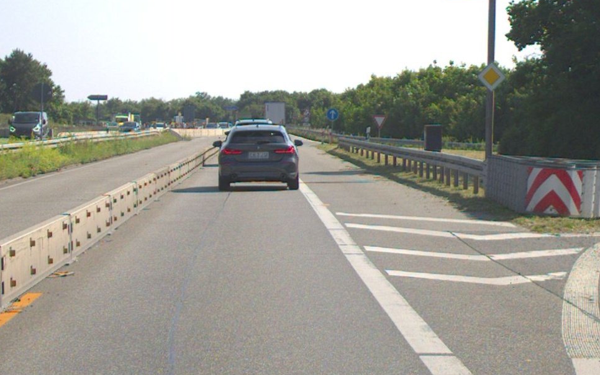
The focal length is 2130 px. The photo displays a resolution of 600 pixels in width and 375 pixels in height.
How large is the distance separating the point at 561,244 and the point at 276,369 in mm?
14300

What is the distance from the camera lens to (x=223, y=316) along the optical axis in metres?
16.9

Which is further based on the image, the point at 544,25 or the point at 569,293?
the point at 544,25

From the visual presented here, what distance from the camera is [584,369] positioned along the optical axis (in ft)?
44.2

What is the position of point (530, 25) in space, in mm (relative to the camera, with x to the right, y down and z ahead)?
(7848, -5492, 72431)

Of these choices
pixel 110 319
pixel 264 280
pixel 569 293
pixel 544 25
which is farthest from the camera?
pixel 544 25

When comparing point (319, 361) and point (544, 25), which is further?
point (544, 25)

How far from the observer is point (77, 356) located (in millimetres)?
14163

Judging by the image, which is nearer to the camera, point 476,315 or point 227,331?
point 227,331

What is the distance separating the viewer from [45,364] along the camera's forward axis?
13.9 meters

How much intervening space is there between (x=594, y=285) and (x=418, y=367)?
698 centimetres

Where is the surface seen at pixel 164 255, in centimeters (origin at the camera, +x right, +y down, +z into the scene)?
(-158, 79, 2479)

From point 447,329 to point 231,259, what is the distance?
8.07m

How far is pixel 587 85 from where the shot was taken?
66421mm

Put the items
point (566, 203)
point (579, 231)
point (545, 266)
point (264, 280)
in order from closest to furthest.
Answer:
1. point (264, 280)
2. point (545, 266)
3. point (579, 231)
4. point (566, 203)

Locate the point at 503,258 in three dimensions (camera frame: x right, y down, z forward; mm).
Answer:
(2329, 805, 24379)

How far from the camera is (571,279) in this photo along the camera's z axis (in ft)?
70.0

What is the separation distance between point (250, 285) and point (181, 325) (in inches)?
141

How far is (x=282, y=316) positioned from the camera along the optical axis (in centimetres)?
1698

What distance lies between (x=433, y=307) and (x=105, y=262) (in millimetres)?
6423

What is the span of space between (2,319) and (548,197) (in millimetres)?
17187

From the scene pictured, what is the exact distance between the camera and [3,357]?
14.1 metres

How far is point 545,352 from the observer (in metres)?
14.5
